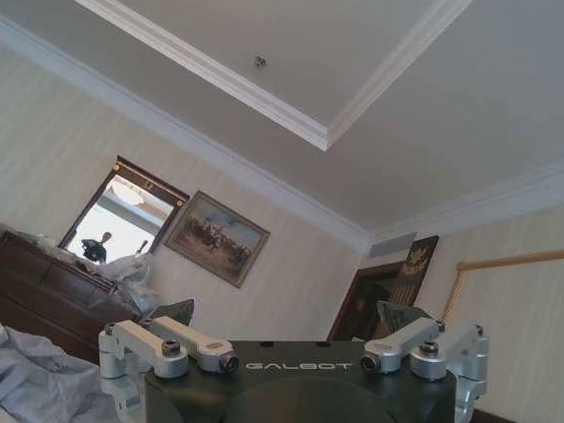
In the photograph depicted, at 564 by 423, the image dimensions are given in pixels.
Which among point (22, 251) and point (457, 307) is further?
point (22, 251)

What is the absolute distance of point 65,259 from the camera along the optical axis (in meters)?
2.790

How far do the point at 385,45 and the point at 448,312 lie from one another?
151.6 centimetres

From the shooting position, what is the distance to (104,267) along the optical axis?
2913 millimetres

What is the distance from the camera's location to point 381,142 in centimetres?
256.4

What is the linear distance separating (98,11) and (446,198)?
109.98 inches

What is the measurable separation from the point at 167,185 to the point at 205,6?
1.627 m

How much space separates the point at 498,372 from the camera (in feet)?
5.592

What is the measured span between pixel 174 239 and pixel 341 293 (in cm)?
164.4

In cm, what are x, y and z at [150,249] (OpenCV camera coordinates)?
(-115.3, 33.3, 333.2)

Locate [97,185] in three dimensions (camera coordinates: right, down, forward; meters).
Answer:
(-1.636, -0.232, 3.372)

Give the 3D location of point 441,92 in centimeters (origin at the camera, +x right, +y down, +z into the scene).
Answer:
(81.0, -60.3, 199.6)

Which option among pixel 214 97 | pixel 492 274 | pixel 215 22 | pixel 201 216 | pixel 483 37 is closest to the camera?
pixel 483 37

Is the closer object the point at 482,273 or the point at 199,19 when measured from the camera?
the point at 482,273

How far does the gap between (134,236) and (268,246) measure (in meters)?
1.208

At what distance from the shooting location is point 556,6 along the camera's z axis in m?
1.428

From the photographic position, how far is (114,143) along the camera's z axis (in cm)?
349.5

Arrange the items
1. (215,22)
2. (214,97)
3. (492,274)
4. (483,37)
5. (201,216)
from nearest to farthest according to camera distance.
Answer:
1. (483,37)
2. (492,274)
3. (215,22)
4. (214,97)
5. (201,216)

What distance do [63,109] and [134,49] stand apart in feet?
3.463

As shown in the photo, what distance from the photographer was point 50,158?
332.1 centimetres

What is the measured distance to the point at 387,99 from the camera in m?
2.206

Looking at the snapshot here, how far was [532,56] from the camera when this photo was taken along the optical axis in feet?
5.308

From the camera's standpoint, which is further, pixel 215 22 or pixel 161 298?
pixel 161 298
